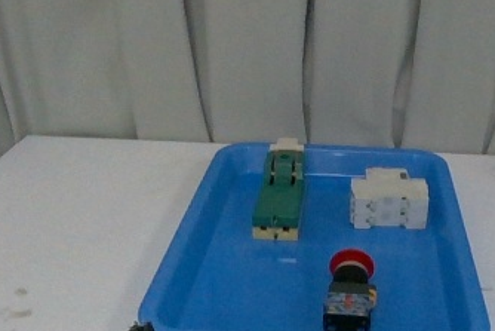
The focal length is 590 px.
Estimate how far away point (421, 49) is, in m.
0.662
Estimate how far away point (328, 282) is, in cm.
53.0
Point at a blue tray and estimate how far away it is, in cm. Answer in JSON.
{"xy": [227, 291], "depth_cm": 51.3}
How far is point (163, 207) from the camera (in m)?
0.632
